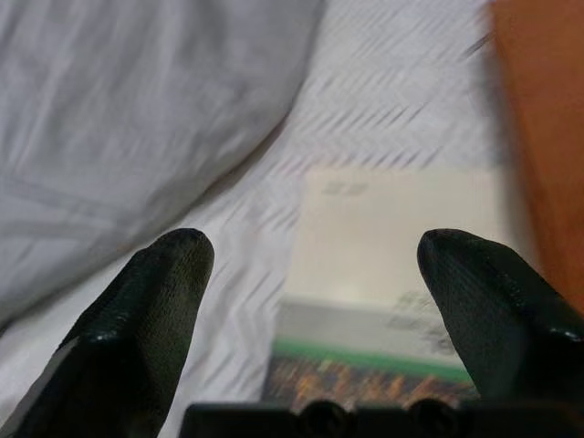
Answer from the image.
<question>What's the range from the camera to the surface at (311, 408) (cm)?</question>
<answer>Approximately 5.2 centimetres.</answer>
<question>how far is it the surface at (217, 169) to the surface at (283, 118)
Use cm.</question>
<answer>Approximately 8.9 centimetres.</answer>
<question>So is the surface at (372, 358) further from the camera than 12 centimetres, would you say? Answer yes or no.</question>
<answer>Yes.</answer>
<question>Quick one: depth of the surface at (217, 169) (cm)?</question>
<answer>Approximately 35.8 centimetres.</answer>
